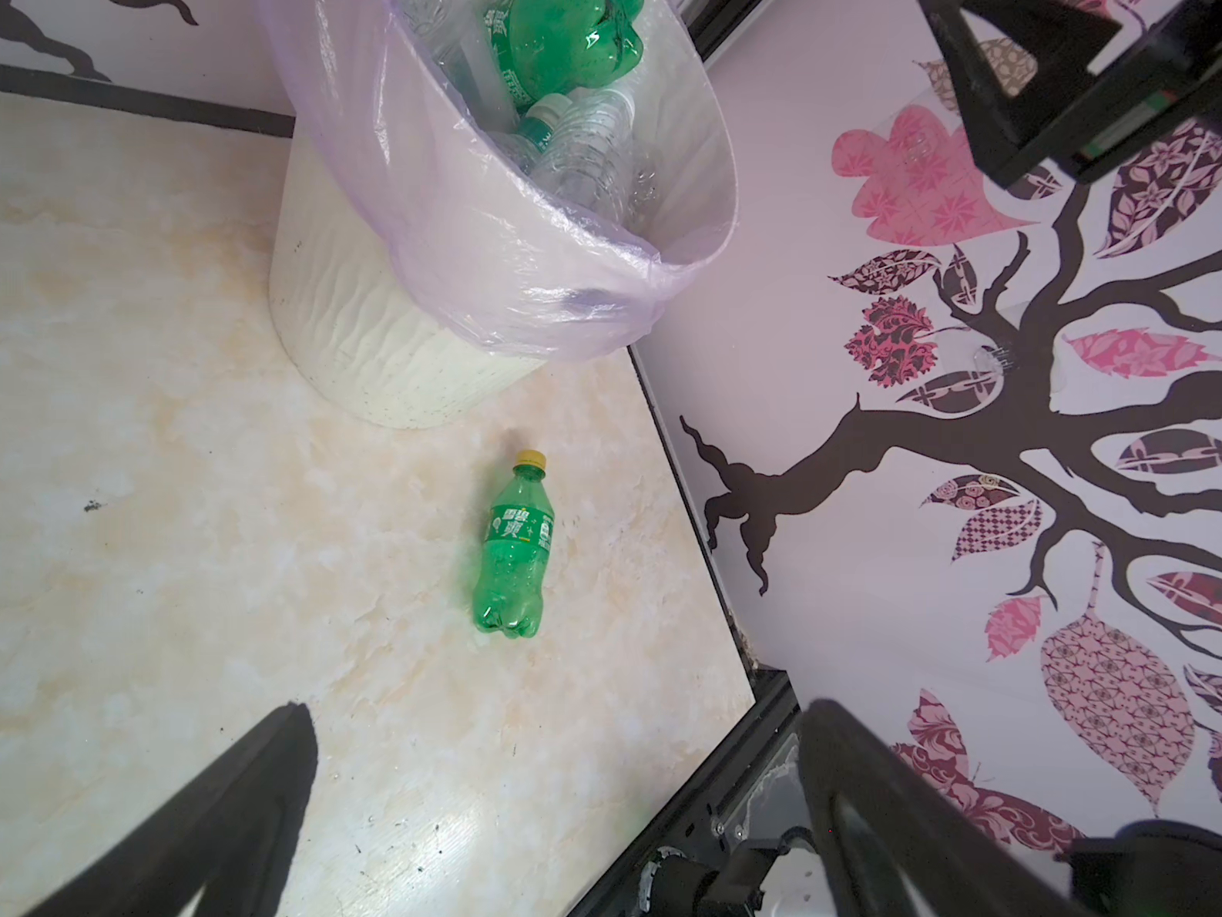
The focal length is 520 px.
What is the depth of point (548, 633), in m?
0.507
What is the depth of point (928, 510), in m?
0.544
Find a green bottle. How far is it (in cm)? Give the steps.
Position in the image: (562, 43)
Edge pixels: (495, 55), (641, 55)
Apparent size = 641 - 495 = 146 px
Real size ≈ 9.5 cm
Distance from the camera = focal length * real size / apparent size = 520 * 9.5 / 146 = 33.8 cm
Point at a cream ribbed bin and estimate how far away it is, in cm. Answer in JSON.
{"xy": [387, 364], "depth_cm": 36.2}
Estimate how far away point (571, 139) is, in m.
0.317
